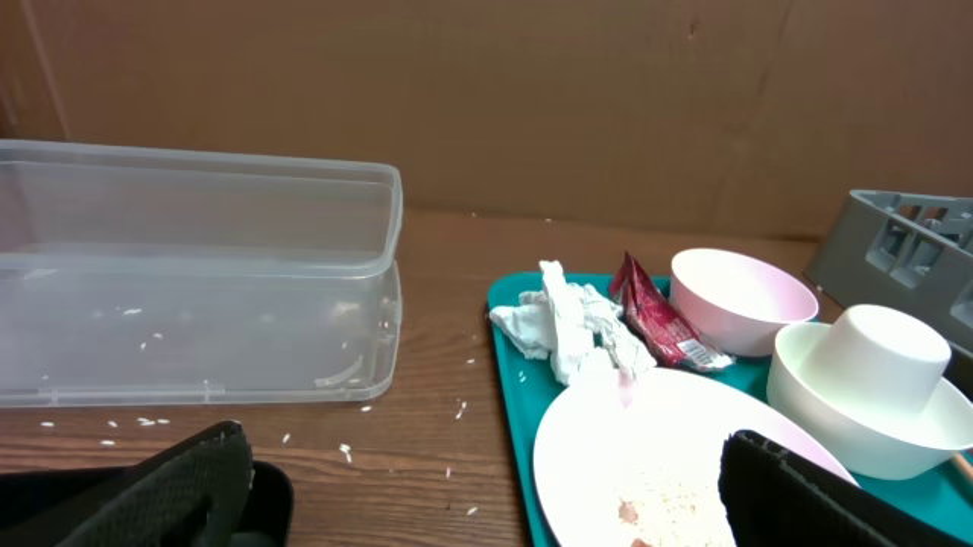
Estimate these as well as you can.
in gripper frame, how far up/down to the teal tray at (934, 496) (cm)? Shift 18.8 cm down.
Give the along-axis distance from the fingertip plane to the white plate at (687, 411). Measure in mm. 180 mm.
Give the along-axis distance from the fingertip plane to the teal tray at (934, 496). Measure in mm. 145 mm.
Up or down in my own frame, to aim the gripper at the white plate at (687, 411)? You'd move down.
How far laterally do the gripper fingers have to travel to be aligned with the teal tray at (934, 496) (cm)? Something like 28.1 cm right.
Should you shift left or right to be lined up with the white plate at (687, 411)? Confirmed: right.
